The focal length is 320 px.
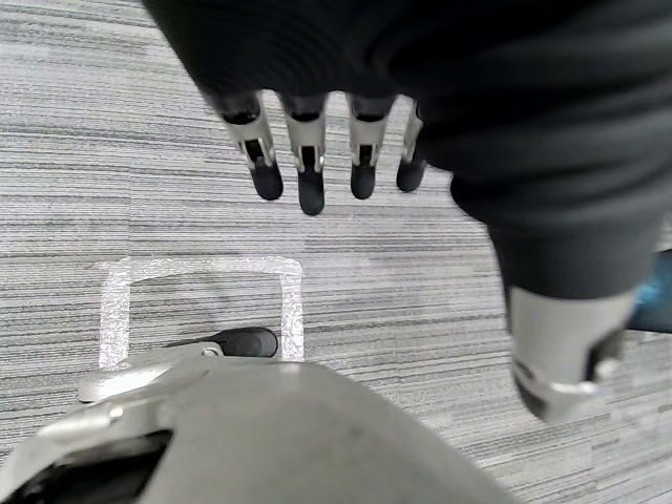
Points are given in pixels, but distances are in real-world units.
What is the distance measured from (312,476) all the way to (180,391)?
0.257 feet

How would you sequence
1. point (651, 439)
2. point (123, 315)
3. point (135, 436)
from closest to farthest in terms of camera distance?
point (135, 436) → point (123, 315) → point (651, 439)

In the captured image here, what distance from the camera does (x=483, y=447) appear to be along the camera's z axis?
2.137 ft

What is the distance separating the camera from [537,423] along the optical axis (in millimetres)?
703

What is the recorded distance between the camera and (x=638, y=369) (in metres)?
0.828

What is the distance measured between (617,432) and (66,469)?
1.078 metres

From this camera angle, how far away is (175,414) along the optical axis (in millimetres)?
105

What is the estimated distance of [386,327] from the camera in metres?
0.613

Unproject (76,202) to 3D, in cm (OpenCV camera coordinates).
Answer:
(-42.2, -9.2, 49.5)

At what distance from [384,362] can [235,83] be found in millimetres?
587

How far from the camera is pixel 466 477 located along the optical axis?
82 millimetres

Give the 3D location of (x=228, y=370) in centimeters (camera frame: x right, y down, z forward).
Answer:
(-6.0, 5.6, 16.3)

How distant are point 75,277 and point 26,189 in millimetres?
152

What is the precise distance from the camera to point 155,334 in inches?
19.89

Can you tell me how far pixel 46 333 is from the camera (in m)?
0.468

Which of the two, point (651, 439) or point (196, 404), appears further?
point (651, 439)

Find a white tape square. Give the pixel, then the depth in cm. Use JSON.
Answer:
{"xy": [201, 309], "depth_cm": 52.6}
